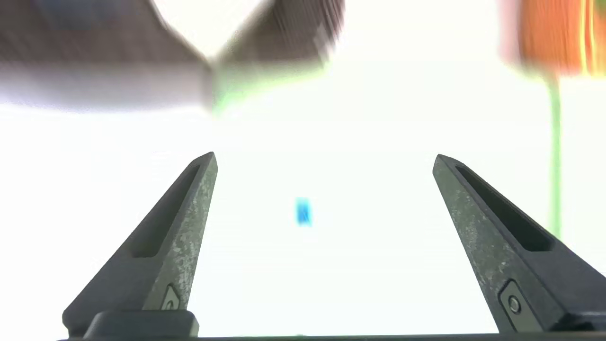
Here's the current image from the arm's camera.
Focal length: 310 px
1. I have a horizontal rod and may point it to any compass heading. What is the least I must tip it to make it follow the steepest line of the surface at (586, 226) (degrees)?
0
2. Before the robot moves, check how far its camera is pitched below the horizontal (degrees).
79
